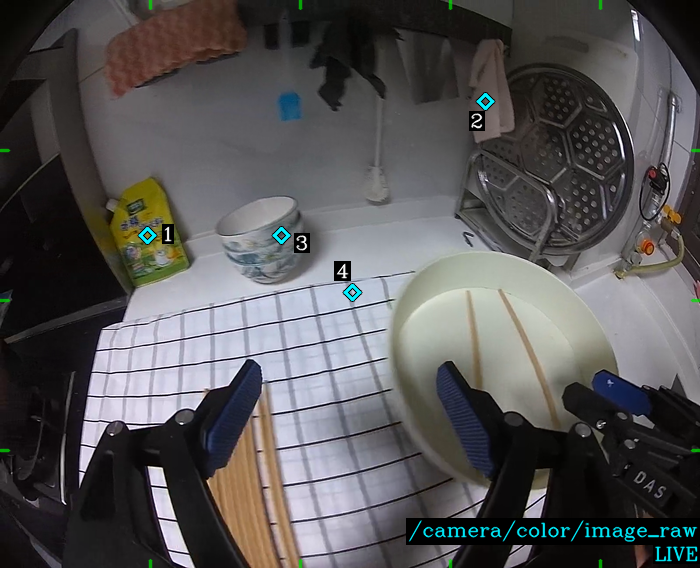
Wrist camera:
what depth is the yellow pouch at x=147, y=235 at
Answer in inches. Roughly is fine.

14

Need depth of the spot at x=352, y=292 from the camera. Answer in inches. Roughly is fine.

14

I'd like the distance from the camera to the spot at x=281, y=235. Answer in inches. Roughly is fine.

13

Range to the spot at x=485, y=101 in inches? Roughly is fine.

11

